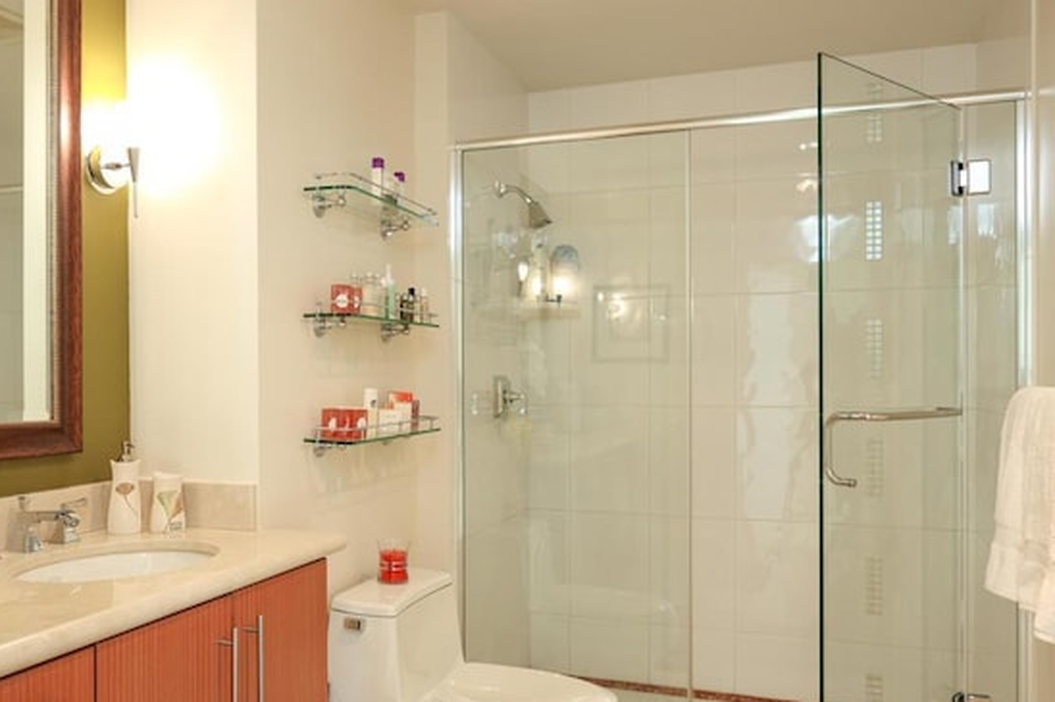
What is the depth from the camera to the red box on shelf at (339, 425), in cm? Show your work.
Edge pixels: (319, 423), (366, 423)
Real size across the line of sight ≈ 12.1 cm
Size in pixels = 366 - 319 = 47 px
Focal length ≈ 910 px
Distance = focal length × real size / size in pixels = 910 × 12.1 / 47 = 234.3 cm
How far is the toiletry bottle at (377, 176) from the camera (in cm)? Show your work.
Edge pixels: (378, 156), (378, 195)
Real size across the line of sight ≈ 10.7 cm
Size in pixels = 195 - 156 = 39 px
Distance = focal length × real size / size in pixels = 910 × 10.7 / 39 = 249.7 cm
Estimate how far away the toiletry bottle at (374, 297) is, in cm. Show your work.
Edge pixels: (372, 273), (372, 316)
Real size across the line of sight ≈ 11.9 cm
Size in pixels = 316 - 273 = 43 px
Distance = focal length × real size / size in pixels = 910 × 11.9 / 43 = 251.8 cm
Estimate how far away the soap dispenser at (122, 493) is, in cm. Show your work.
Edge pixels: (124, 441), (124, 535)
Real size across the line of sight ≈ 20.8 cm
Size in pixels = 535 - 441 = 94 px
Distance = focal length × real size / size in pixels = 910 × 20.8 / 94 = 201.4 cm
